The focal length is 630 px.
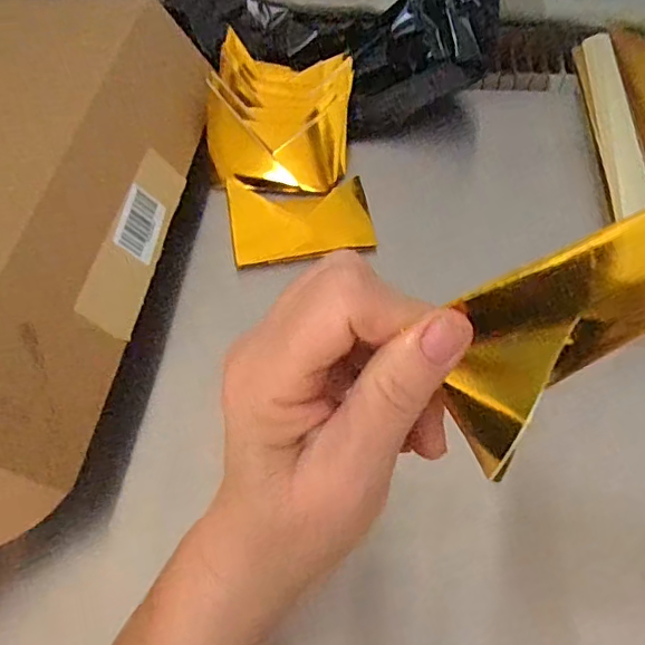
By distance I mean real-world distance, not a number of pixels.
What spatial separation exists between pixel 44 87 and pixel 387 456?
35.6 cm

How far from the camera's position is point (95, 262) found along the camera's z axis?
14.68 inches

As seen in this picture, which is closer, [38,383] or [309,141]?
[38,383]

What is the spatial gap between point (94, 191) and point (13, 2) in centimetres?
19.9

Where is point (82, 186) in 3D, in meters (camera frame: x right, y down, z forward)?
(-0.145, -0.082, 0.377)

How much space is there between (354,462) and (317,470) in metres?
0.012

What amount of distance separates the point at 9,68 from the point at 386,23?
285mm

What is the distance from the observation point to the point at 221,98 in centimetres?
45.3

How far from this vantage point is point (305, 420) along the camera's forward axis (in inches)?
7.65

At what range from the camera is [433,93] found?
0.532m

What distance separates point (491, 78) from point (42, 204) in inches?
15.50

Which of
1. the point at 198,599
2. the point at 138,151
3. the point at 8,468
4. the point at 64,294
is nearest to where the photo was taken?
the point at 198,599

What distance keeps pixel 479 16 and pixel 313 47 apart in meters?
0.131

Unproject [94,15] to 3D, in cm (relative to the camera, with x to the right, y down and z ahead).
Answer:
(-16.2, -21.9, 44.5)

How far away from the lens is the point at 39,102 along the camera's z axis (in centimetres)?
40.3

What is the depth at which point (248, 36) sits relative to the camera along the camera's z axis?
513 millimetres

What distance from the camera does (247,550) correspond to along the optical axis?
0.683ft

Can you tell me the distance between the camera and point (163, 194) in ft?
1.396

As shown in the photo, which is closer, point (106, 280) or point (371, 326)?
point (371, 326)

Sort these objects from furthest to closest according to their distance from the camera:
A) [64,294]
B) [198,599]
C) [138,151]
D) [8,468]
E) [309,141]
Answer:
[309,141], [138,151], [64,294], [8,468], [198,599]

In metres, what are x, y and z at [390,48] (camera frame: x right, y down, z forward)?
(0.055, -0.225, 0.513)

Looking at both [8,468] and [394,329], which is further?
[8,468]

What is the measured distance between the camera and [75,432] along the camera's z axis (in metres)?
0.340
